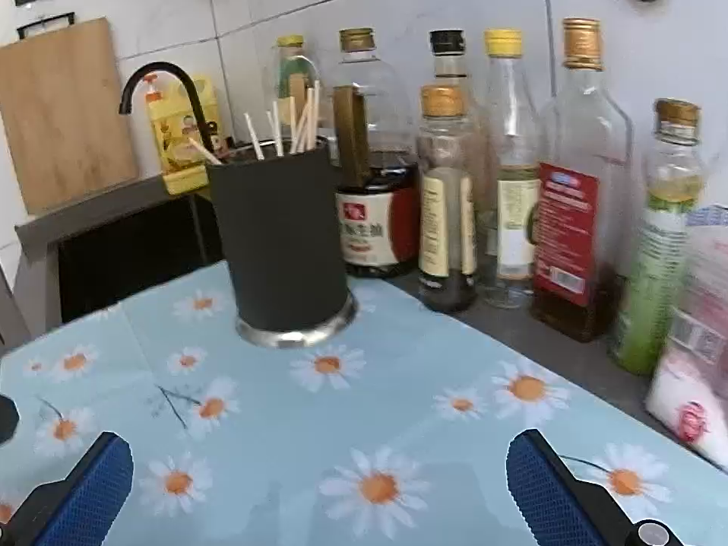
Question: Which way should I slide the crop box to centre the black faucet, left or right?
Answer: Left.

Question: If the image centre were the origin and the x-axis pointed right, would the black faucet's x value be positive or negative?
Answer: Negative.

